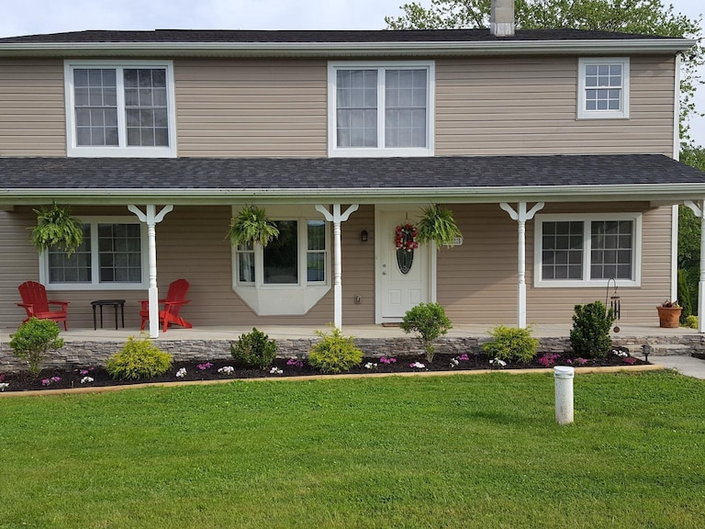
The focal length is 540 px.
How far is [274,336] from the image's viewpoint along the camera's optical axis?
870 cm

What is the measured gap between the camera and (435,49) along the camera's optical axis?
964 cm

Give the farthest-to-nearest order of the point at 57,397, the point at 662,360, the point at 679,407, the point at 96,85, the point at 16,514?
the point at 96,85 > the point at 662,360 > the point at 57,397 > the point at 679,407 > the point at 16,514

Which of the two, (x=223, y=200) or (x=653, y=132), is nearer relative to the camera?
(x=223, y=200)

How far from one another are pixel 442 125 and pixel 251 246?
4.19 meters

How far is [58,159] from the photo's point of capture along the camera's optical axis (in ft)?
31.8

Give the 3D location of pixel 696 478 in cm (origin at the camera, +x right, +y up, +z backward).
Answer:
(257, -161, -400)

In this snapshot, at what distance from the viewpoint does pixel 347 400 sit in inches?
250

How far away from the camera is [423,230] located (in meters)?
8.93

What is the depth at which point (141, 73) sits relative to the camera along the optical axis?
32.3 ft

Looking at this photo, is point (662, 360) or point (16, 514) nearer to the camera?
point (16, 514)

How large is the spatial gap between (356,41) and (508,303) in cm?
557

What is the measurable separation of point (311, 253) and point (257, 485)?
613 cm

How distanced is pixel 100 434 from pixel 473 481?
365 centimetres

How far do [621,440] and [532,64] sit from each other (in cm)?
739

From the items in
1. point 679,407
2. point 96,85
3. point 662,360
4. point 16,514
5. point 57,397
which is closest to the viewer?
point 16,514

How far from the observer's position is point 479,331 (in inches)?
359

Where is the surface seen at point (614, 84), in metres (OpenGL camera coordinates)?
(4.88, 3.35, -9.96)

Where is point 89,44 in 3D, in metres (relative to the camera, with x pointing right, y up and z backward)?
(-4.54, 3.79, -9.38)

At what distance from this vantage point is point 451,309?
10.00m

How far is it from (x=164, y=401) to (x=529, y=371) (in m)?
4.90

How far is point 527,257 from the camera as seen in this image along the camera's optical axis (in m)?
9.97

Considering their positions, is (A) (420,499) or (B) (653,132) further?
(B) (653,132)
